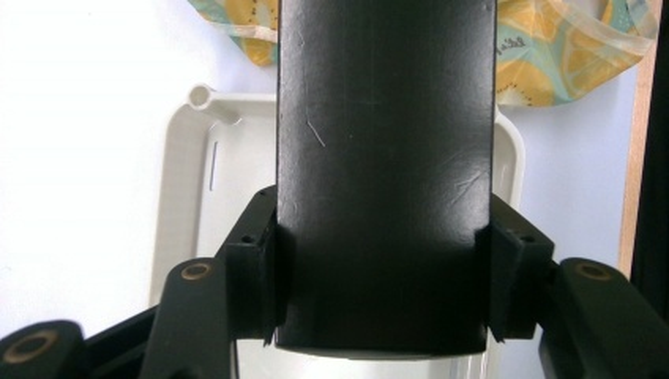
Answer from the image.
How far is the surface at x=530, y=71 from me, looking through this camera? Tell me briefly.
17.4 cm.

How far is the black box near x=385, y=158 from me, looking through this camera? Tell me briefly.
8.1 cm.

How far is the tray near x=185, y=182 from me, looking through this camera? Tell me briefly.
23.0 cm.

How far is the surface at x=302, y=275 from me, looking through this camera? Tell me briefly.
8.1 cm.

